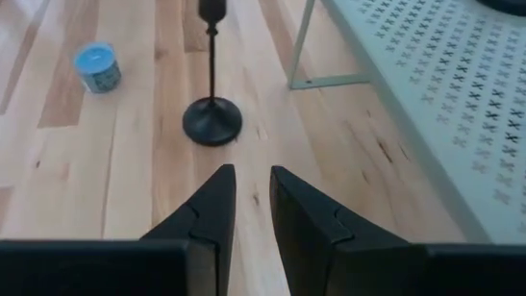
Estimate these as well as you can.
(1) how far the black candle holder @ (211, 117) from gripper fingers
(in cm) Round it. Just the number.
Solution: 24
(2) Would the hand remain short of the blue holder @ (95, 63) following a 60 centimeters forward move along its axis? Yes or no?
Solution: No.
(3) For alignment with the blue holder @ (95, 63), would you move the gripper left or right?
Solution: left
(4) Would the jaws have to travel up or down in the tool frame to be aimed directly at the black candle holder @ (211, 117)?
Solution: down
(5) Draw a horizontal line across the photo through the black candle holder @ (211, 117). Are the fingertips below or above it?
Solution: Below.
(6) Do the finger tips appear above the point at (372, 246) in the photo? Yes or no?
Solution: Yes.
